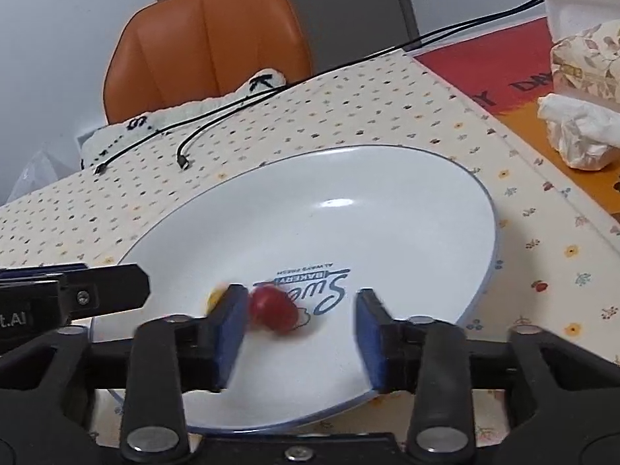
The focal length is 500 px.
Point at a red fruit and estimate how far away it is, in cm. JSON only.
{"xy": [273, 308], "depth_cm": 22.6}
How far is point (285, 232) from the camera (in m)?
0.307
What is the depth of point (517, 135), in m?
0.337
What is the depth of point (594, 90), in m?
0.308
